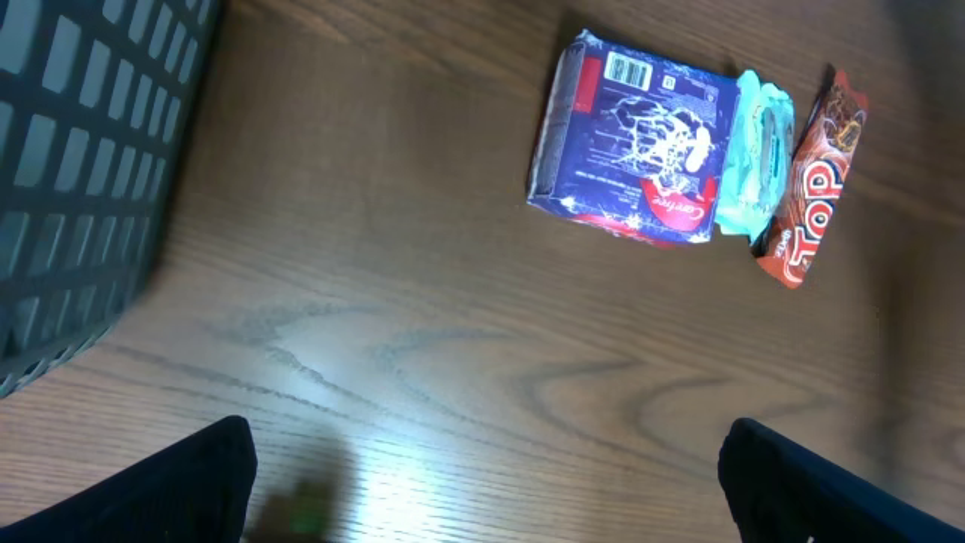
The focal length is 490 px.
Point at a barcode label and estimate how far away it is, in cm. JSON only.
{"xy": [628, 70], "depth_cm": 32.7}
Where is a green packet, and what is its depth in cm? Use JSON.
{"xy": [762, 134], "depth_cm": 37.0}
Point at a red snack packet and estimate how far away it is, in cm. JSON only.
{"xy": [789, 242], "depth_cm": 39.7}
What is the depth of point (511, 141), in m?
0.38
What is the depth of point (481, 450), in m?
0.39
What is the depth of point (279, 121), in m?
0.34
